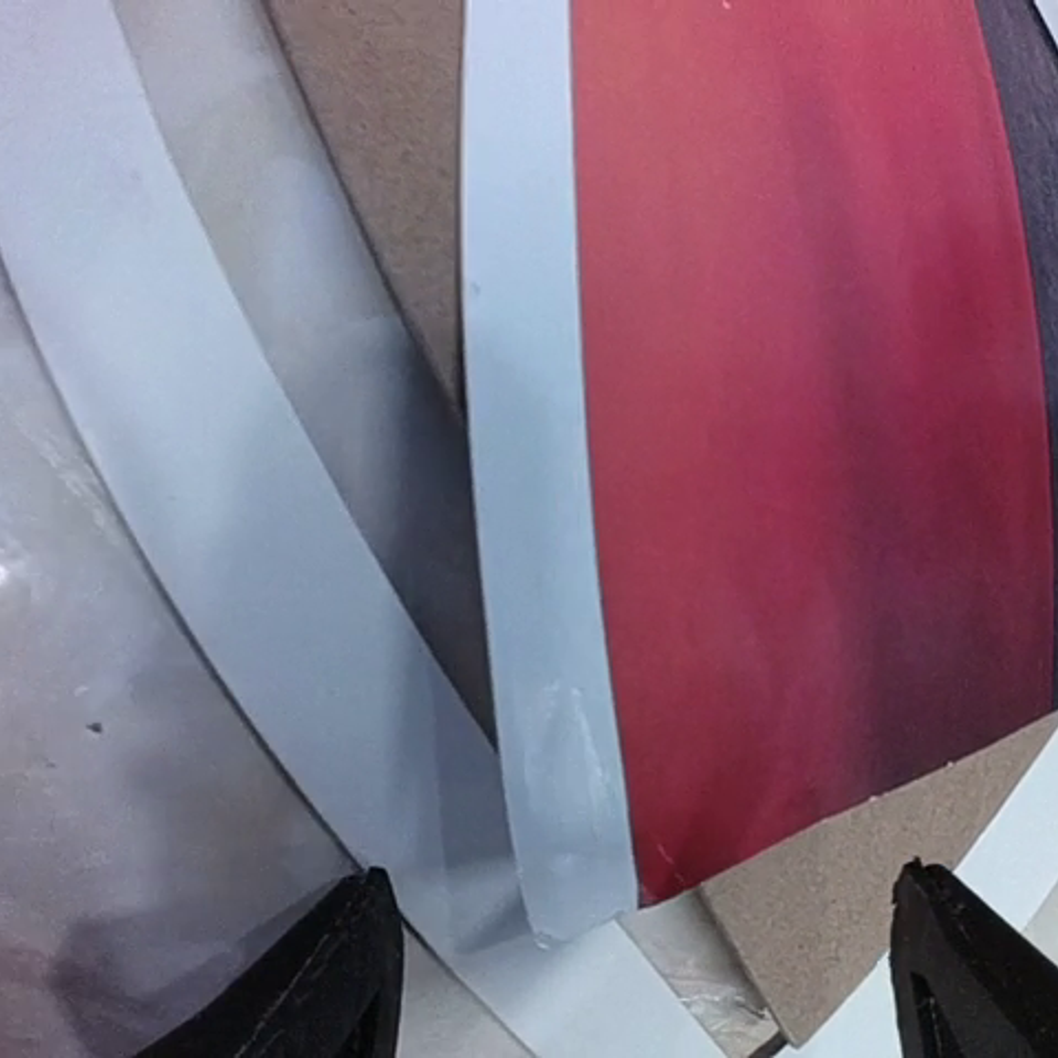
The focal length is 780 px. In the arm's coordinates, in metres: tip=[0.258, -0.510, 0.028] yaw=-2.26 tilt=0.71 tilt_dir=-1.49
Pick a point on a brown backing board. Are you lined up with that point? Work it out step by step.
Brown backing board: pixel (373, 60)
Spot straight below the gripper: (573, 866)
Gap right in the image ≈ -0.032 m
Gap up in the image ≈ 0.117 m
Image right, in the arm's axes = (cos(yaw), sin(yaw)) = (cos(-2.26), sin(-2.26)) = (-0.636, -0.772)
Image up, in the arm's axes = (-sin(yaw), cos(yaw)) = (0.772, -0.636)
Move = gap right × image right + gap up × image up = -0.032 × (-0.636, -0.772) + 0.117 × (0.772, -0.636) = (0.111, -0.050) m
Target = tip + move = (0.258, -0.510) + (0.111, -0.050) = (0.369, -0.560) m
Length of the move = √(0.111² + (-0.050)²) = 0.122 m
Lined up (within 0.02 m)? 0.122 ≥ 0.02, so no
